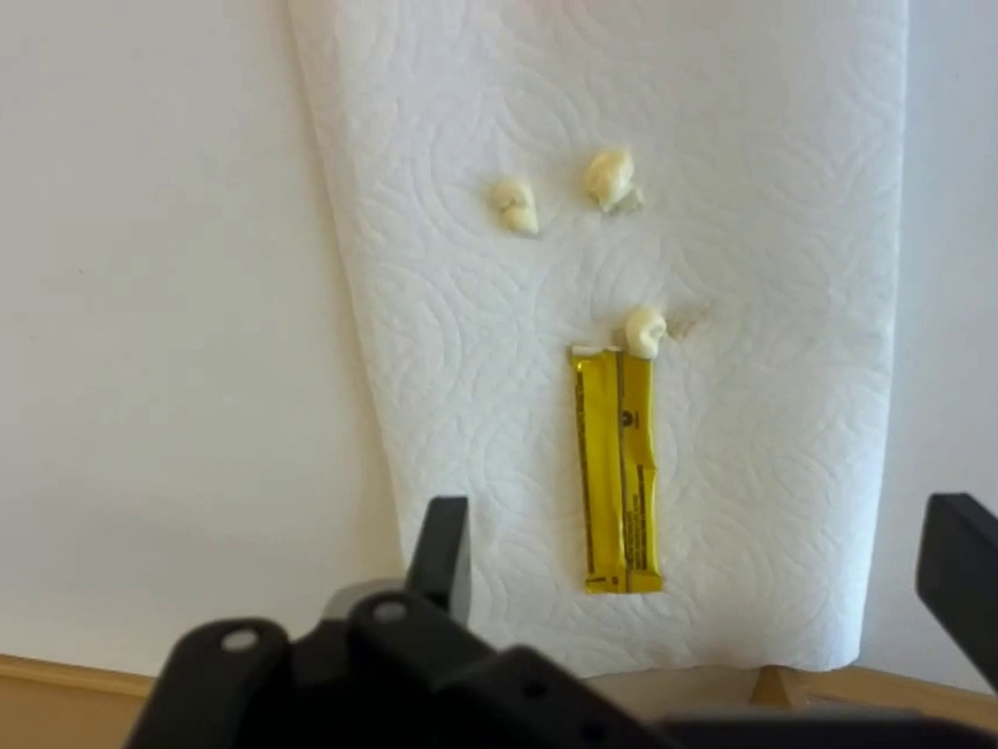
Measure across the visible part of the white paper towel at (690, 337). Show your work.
True size ≈ 17.7 cm
Opposite edges: (361, 337), (891, 337)
Size in pixels = 891 - 361 = 530 px
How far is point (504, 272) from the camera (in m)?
0.280
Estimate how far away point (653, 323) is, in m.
0.282
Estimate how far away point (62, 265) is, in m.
0.289
